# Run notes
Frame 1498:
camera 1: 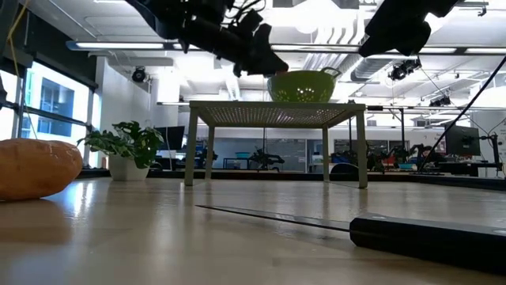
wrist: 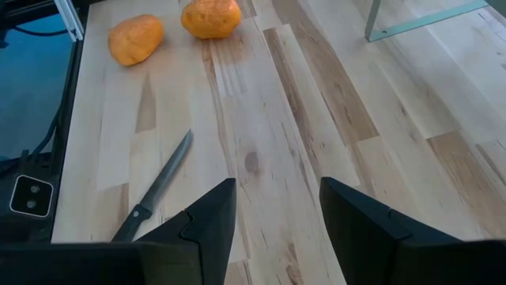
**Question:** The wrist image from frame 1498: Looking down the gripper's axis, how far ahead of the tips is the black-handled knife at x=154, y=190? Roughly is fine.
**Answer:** About 17 cm, forward only.

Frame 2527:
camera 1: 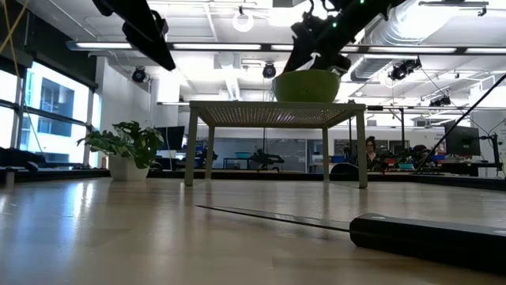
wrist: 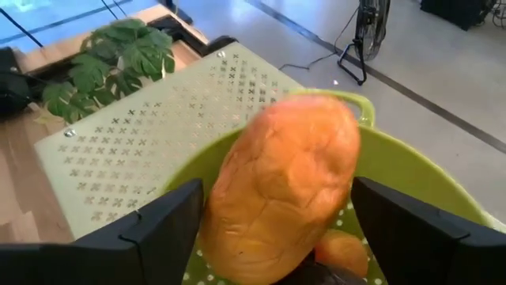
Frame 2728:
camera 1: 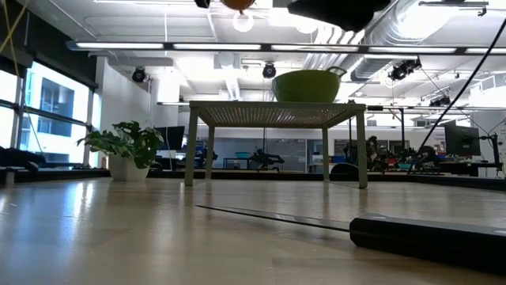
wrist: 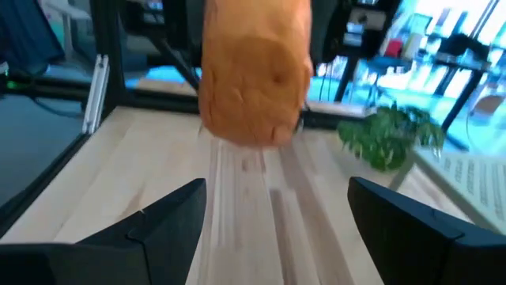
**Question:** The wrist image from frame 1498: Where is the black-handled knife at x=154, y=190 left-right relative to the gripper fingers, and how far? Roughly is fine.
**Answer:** Approximately 13 cm to the left.

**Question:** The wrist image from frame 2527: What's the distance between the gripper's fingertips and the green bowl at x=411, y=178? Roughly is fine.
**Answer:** Looks like 8 cm.

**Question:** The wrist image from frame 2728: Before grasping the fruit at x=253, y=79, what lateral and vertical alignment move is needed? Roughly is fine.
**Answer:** I'd say 1 cm to the left and 4 cm up.

